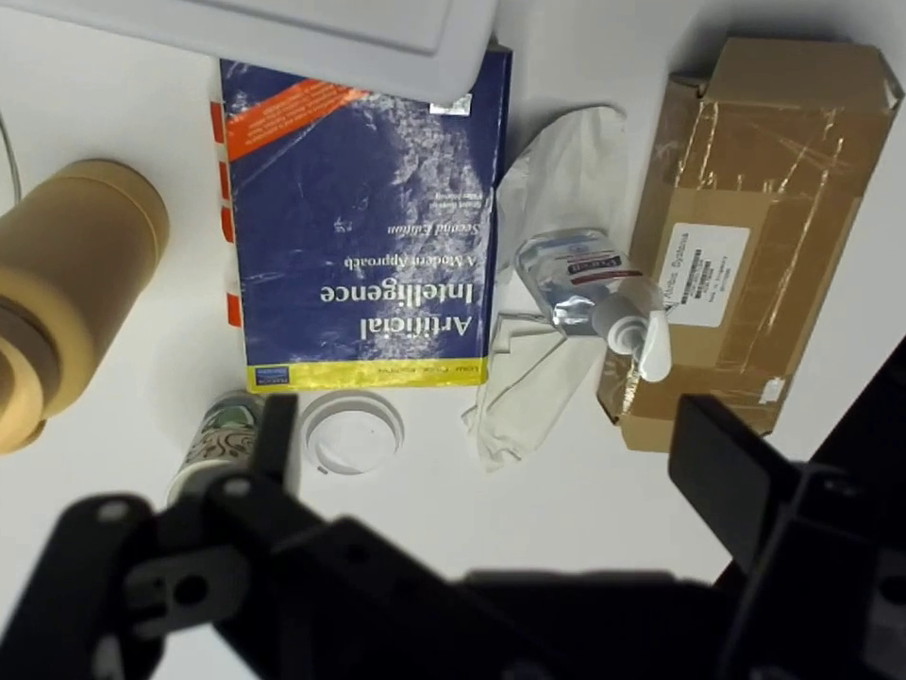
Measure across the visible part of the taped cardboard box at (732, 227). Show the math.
Actual span ≈ 31.3 cm
Edge pixels: (646, 451), (805, 41)
Span in pixels = √((805 − 646)² + (451 − 41)²) = 440 px
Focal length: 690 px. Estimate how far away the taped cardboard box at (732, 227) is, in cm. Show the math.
Depth = focal length × actual span / span in pixels = 690 × 31.3 / 440 = 49.1 cm
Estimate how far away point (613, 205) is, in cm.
52.0
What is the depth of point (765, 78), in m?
0.437
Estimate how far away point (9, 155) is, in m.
0.479
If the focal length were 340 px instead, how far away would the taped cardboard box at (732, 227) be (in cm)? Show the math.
Depth = focal length × actual span / span in pixels = 340 × 31.3 / 440 = 24.2 cm
